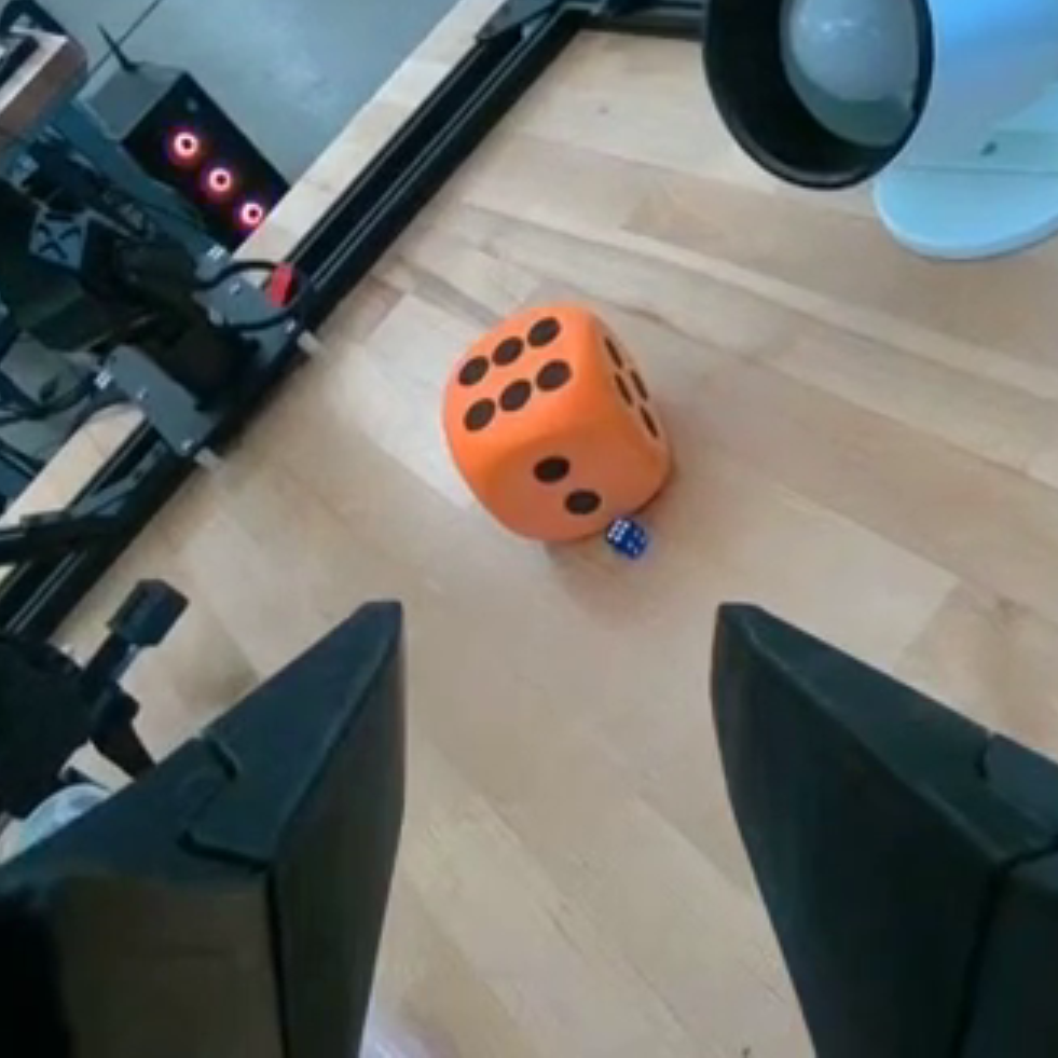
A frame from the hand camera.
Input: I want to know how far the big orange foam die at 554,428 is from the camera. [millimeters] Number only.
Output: 449
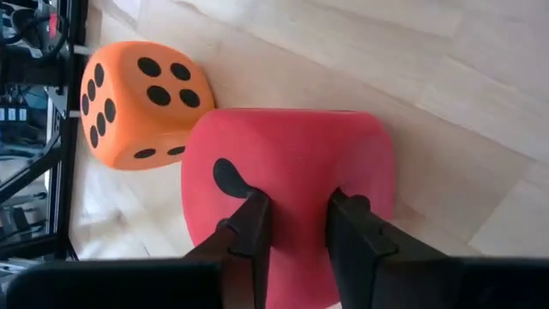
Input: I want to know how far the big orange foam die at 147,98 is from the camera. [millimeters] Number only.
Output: 185
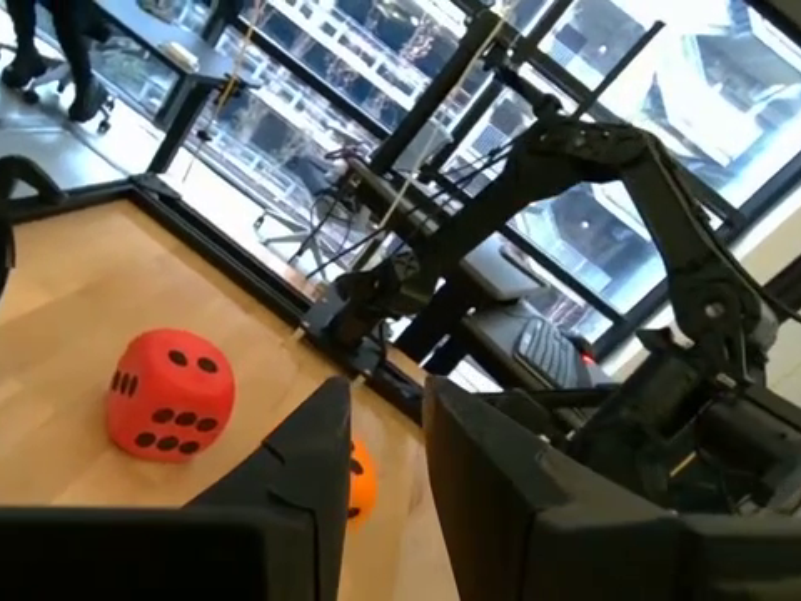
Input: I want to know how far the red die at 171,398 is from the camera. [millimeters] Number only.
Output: 442
